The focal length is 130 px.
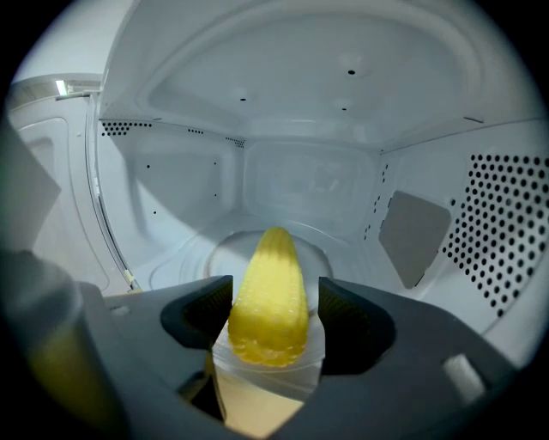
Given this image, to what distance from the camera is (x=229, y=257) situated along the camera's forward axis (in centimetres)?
18.3

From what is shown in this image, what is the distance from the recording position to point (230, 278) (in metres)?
0.082

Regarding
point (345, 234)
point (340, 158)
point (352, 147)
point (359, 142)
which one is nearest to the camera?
point (359, 142)

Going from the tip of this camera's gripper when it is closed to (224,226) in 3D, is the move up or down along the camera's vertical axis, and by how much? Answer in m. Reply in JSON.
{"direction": "up", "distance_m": 0.034}

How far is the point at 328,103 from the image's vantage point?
0.110 m

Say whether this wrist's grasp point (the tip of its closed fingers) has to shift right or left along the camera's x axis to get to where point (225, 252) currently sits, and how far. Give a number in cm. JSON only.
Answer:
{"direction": "left", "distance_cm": 6.9}

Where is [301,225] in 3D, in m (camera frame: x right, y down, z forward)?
(0.060, 0.019, 0.277)

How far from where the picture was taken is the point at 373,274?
13.3 centimetres

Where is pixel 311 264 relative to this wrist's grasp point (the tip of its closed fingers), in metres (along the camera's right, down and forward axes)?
(0.064, 0.018, 0.077)

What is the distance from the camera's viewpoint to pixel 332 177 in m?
0.232

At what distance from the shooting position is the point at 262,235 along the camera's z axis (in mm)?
242

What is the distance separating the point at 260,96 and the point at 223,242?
8.44 inches

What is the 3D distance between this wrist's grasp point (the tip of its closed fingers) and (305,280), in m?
0.075

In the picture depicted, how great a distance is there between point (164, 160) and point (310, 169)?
0.818 ft

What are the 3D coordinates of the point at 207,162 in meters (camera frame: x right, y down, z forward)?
(-0.125, -0.101, 0.216)

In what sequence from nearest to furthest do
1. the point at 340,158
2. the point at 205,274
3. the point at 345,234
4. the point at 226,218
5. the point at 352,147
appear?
the point at 205,274, the point at 352,147, the point at 340,158, the point at 345,234, the point at 226,218

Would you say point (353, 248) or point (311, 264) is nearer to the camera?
point (311, 264)

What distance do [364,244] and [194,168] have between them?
32.0 cm

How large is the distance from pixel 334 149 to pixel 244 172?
20.4 centimetres

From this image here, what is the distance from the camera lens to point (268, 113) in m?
0.156

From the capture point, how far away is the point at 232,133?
0.218 meters

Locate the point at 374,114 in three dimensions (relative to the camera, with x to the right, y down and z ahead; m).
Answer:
(0.111, -0.112, 0.098)

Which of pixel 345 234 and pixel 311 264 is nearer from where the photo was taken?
pixel 311 264

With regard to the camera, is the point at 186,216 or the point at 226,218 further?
the point at 226,218

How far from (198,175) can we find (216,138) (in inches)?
3.04

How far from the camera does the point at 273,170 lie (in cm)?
27.5

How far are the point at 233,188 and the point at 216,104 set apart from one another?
0.185m
